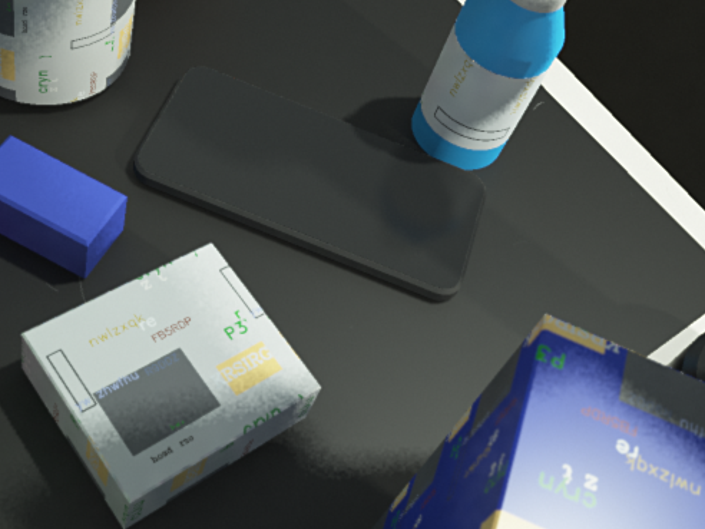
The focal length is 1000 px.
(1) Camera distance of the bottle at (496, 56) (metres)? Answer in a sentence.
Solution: The bottle at (496, 56) sits about 0.421 meters away.
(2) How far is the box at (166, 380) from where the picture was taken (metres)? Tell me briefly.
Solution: 0.351 meters or so.
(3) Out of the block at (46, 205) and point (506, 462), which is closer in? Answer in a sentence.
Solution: The nearer one is point (506, 462).
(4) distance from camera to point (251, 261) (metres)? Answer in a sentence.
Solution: The camera is 0.420 meters from point (251, 261).
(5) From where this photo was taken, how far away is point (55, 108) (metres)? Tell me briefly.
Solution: Looks like 0.438 meters.
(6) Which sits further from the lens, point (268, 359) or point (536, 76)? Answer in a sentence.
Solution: Point (536, 76) is further away.
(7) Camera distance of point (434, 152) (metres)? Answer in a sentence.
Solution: It's roughly 0.476 meters from the lens.
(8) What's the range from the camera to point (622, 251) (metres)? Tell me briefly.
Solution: Somewhere near 0.477 meters.
